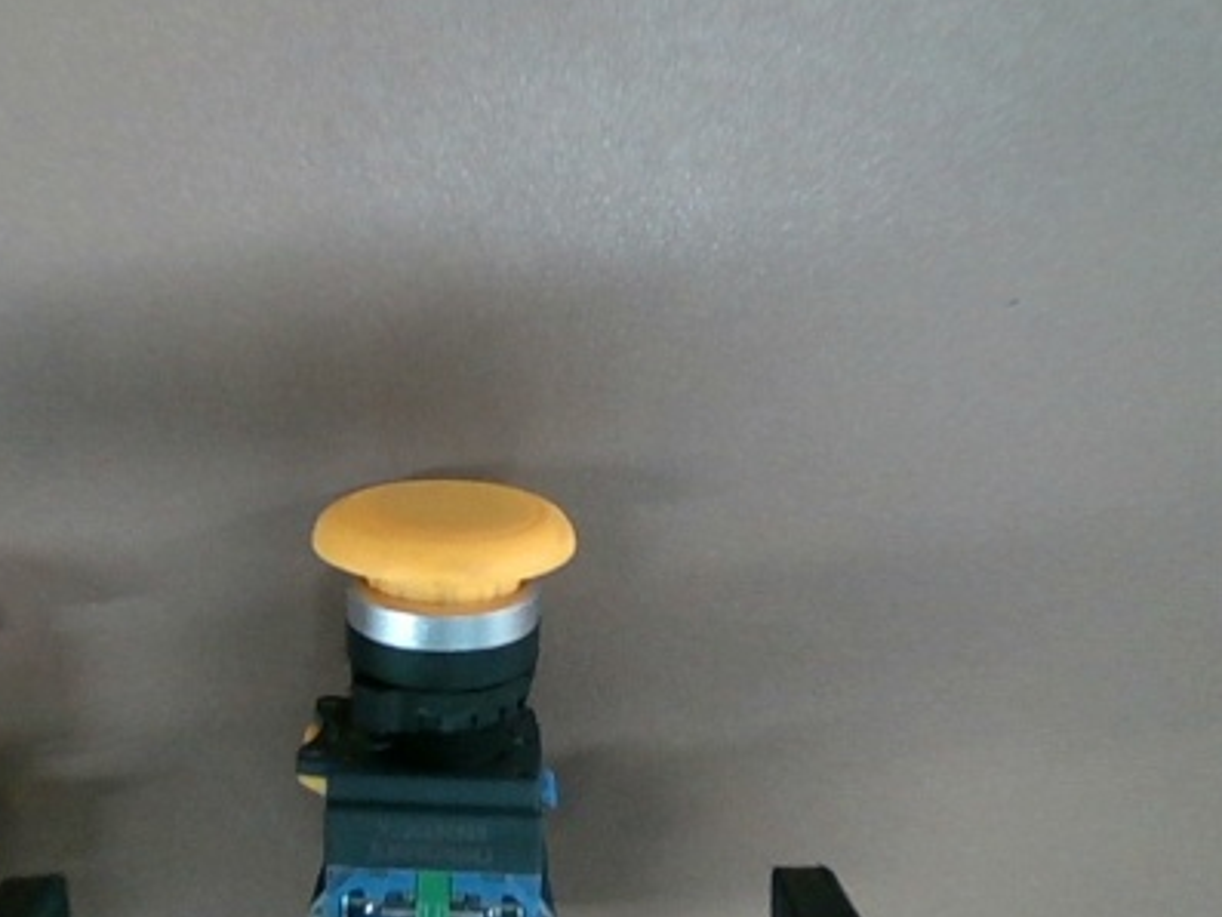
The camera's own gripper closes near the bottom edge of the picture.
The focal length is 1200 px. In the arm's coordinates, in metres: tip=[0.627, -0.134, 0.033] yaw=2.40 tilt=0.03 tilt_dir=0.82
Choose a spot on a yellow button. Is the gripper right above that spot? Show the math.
Yellow button: at (420, 540)
Spot straight below the gripper: (427, 834)
Offset right in the picture ≈ 0.000 m
Offset up in the picture ≈ 0.046 m
Picture right, in the arm's axes = (cos(yaw), sin(yaw)) = (cos(2.40), sin(2.40)) = (-0.737, 0.675)
Picture up, in the arm's axes = (-sin(yaw), cos(yaw)) = (-0.675, -0.737)
Move = offset right · picture right + offset up · picture up = 0.000 · (-0.737, 0.675) + 0.046 · (-0.675, -0.737) = (-0.031, -0.034) m
Goal = tip + move = (0.627, -0.134) + (-0.031, -0.034) = (0.596, -0.168) m
Length of the move = √((-0.031)² + (-0.034)²) = 0.046 m
Lined up (within 0.02 m)? 0.046 ≥ 0.02, so no
